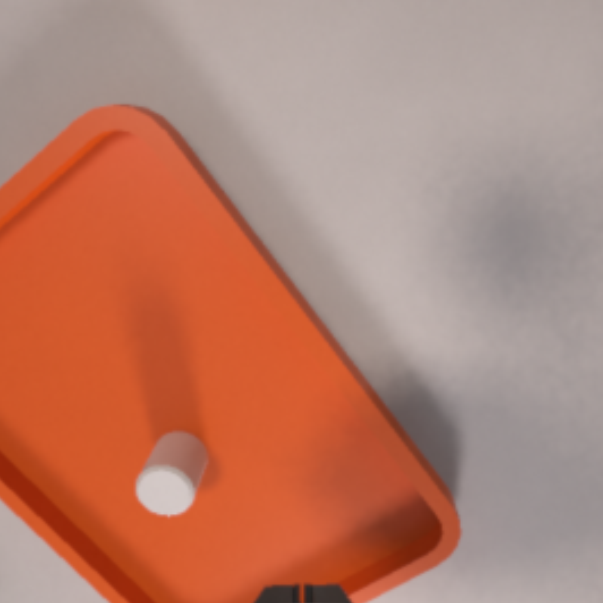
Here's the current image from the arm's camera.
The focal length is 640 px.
<question>What is the distance between the camera and the tray at (143, 359)?</question>
<answer>Around 9.5 inches</answer>
<question>depth of the cylinder at (173, 474)</question>
<answer>Around 8.8 inches</answer>
<question>Is it the case that the spot at (384, 520) is closer to the camera than the spot at (141, 55)? Reply YES or NO.</question>
<answer>NO</answer>
<question>If you measured straight from the spot at (141, 55) to the cylinder at (173, 474) with a ruler, what would you get?</question>
<answer>Around 5.5 inches</answer>
